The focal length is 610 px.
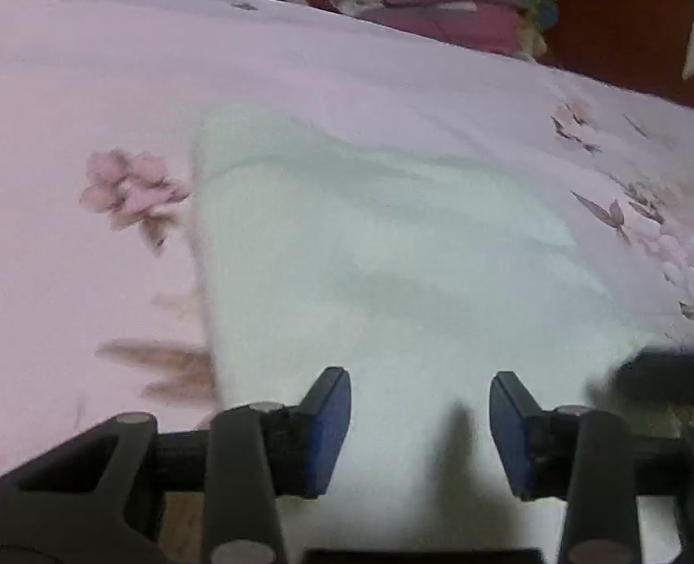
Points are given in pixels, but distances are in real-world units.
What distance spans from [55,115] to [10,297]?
11.5 cm

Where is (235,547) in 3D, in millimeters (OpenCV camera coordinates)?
(-14, 32, 67)

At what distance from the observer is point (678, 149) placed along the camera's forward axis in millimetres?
576

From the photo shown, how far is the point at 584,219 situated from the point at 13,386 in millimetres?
353

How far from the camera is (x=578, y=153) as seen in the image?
45.9cm

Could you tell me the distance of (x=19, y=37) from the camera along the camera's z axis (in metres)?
0.295

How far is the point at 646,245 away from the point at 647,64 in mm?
1020

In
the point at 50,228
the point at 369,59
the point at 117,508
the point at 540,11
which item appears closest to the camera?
the point at 117,508

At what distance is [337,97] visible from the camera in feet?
1.220

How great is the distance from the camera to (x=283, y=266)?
8.52 inches

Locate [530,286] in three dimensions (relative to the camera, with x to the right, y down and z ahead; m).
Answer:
(0.076, 0.002, 0.243)

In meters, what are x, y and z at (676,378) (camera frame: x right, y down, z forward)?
(0.106, 0.033, 0.175)

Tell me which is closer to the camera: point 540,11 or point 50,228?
point 50,228

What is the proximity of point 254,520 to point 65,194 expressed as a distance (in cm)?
20.1

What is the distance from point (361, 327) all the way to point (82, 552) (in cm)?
14.7

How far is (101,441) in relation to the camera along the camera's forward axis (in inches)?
3.67

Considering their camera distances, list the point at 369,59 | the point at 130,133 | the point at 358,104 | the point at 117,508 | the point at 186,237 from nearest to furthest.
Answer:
1. the point at 117,508
2. the point at 186,237
3. the point at 130,133
4. the point at 358,104
5. the point at 369,59

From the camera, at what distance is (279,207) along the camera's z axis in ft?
0.766

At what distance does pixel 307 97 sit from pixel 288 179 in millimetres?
136

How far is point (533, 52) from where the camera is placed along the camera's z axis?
137.9cm

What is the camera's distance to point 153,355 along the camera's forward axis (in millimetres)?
198

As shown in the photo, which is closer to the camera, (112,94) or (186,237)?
(186,237)

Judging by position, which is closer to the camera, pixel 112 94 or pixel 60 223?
pixel 60 223
